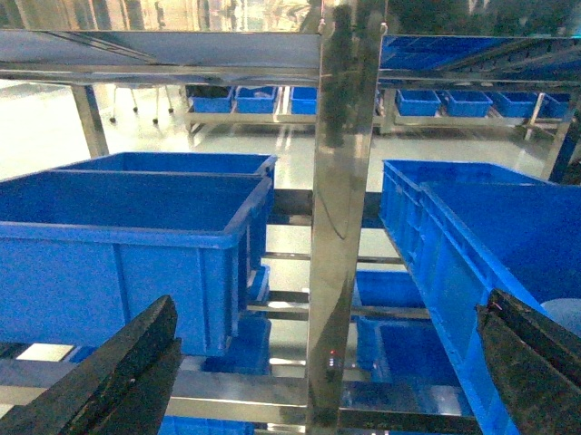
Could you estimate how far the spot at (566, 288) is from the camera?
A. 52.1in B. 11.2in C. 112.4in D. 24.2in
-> D
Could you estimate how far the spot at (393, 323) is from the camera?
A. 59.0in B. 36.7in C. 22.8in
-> B
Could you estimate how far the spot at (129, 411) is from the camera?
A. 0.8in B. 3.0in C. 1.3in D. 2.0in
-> B
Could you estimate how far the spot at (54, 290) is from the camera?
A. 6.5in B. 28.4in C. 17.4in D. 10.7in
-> C
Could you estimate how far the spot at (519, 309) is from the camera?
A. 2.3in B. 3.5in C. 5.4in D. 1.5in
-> B
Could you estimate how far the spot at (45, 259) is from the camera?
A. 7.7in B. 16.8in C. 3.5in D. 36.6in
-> B
